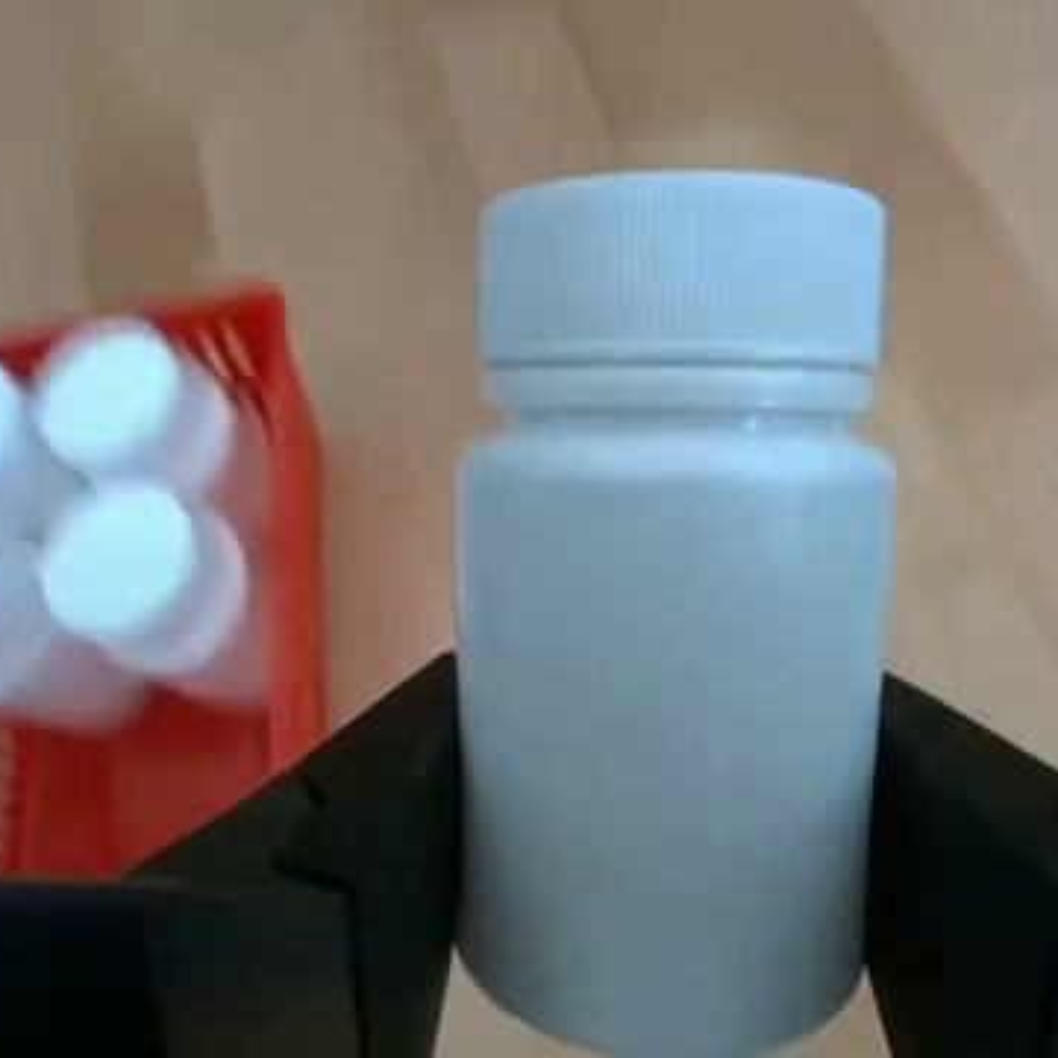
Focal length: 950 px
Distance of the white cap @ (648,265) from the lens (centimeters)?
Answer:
7.4 cm
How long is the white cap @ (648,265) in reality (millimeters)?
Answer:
34 mm
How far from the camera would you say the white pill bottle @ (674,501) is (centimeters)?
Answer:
7.3 cm
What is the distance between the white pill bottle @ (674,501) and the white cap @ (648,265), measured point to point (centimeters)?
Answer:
1.8 cm
